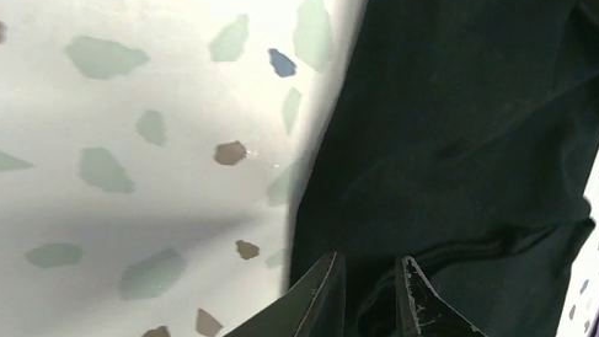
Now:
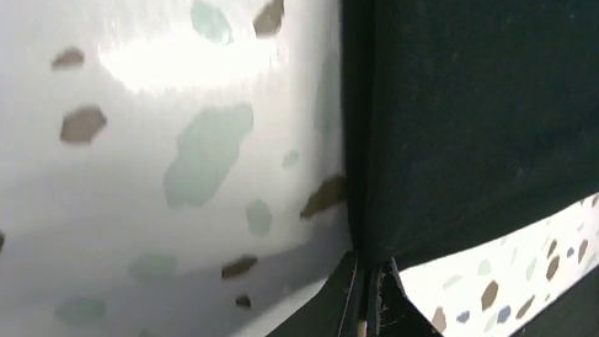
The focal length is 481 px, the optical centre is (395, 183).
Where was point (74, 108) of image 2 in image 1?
out of view
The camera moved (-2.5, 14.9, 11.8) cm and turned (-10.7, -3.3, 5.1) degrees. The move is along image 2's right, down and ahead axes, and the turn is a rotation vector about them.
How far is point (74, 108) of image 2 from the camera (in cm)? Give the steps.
Same point in image 1: out of view, so can't triangulate
Depth ≈ 8.7 cm
